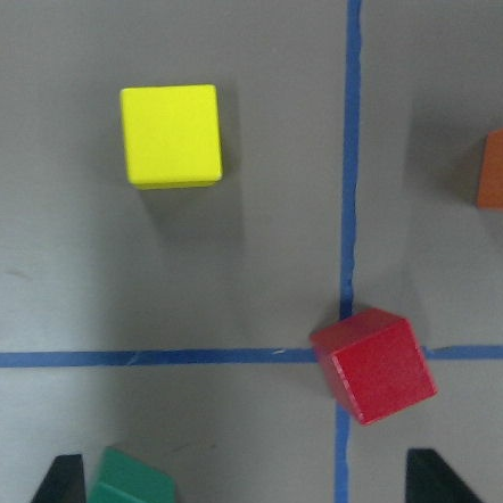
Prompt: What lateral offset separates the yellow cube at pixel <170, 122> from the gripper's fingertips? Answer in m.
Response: left: 0.030

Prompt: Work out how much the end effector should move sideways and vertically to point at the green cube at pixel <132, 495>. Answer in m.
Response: left: 0.058; down: 0.111

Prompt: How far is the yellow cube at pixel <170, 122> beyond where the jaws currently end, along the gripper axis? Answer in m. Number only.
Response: 0.169

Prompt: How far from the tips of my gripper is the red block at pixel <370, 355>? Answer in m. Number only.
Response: 0.195

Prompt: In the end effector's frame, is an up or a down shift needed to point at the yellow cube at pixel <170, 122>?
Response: up

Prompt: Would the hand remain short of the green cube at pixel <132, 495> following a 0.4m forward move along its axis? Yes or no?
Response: no

